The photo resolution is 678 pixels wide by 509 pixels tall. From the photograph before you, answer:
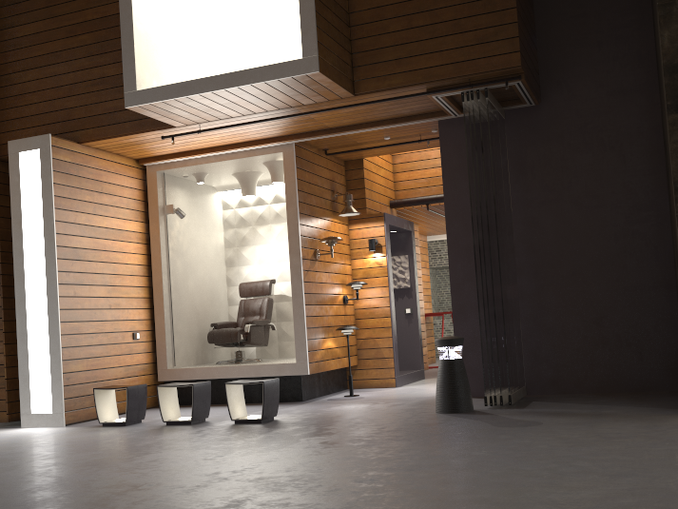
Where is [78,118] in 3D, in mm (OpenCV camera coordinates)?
(-2908, -1516, 9381)

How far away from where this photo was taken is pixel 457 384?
25.1 ft

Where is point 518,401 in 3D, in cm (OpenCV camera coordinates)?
(176, 145, 825)

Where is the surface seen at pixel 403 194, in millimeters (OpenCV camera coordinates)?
(958, -887, 12573)

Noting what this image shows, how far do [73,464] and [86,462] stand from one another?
0.09 meters

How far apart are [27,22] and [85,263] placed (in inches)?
114

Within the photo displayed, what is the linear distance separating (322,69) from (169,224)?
393 cm

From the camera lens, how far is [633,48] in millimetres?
8692

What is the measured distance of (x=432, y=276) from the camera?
19454 millimetres

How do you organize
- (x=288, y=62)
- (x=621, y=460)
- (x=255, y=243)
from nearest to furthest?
(x=621, y=460) < (x=288, y=62) < (x=255, y=243)

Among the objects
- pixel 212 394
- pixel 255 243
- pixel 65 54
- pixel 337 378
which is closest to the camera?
pixel 65 54

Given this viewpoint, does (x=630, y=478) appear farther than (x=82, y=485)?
No

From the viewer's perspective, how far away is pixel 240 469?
523 centimetres

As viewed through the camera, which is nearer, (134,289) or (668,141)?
(668,141)

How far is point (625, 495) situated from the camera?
152 inches

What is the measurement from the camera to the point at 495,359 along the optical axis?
26.2 feet

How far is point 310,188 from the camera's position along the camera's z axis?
10175mm

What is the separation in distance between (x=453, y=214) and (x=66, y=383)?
4511 millimetres

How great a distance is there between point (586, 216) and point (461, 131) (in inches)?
63.7

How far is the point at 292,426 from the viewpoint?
24.2ft

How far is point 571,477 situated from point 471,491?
23.1 inches

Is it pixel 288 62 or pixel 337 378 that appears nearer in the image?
pixel 288 62

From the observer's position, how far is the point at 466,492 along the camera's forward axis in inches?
163
